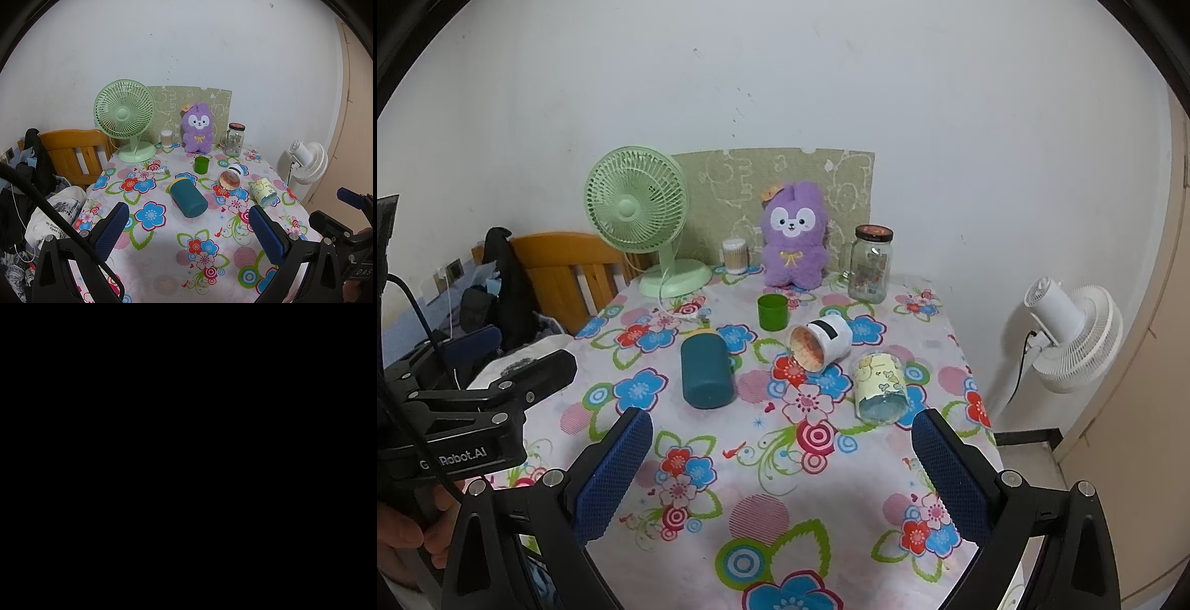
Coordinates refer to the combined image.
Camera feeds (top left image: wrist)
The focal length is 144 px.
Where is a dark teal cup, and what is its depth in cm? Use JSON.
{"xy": [188, 198], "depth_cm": 34.1}
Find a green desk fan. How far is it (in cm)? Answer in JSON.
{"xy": [127, 121], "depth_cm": 42.7}
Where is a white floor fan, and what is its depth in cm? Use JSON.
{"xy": [307, 161], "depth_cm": 62.4}
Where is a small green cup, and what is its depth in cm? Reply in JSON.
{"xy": [201, 165], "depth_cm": 48.8}
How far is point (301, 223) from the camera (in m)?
0.302
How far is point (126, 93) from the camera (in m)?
0.382
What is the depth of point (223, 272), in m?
0.221
